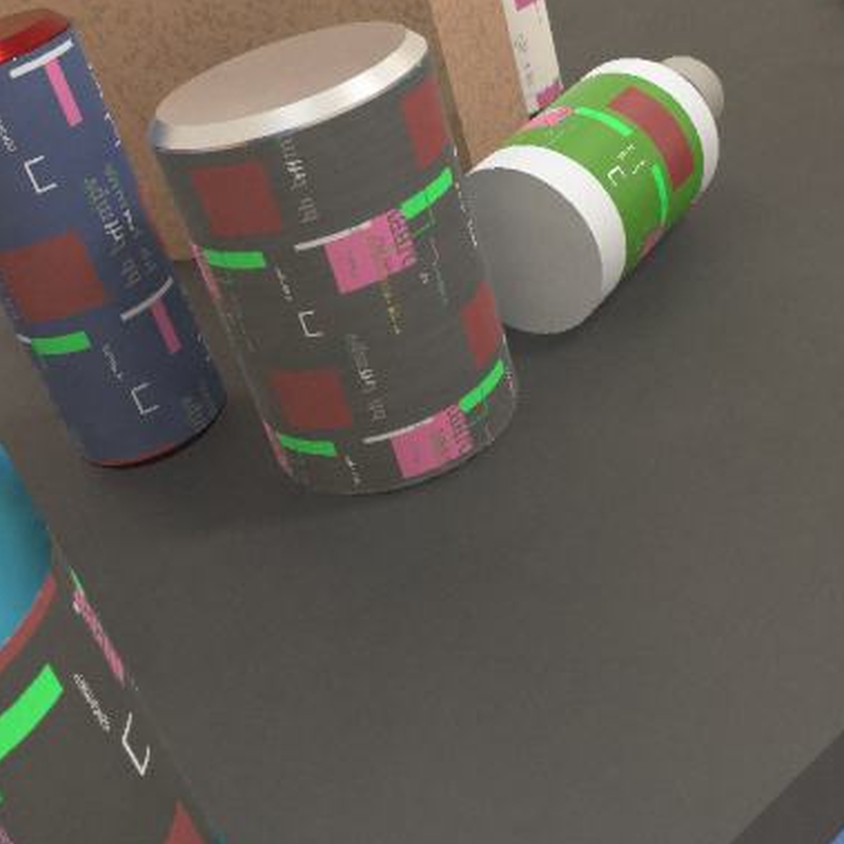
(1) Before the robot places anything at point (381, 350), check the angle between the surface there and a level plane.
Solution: 90°
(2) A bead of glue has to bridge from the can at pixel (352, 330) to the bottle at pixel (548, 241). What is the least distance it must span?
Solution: 1.9 cm
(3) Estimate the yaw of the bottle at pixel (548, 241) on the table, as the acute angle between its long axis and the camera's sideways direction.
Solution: 55°
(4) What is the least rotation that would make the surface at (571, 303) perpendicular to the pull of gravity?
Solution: 90°
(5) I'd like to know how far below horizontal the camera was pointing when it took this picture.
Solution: 31°
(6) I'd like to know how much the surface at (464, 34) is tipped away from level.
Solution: 90°
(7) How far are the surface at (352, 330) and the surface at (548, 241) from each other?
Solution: 8.6 cm
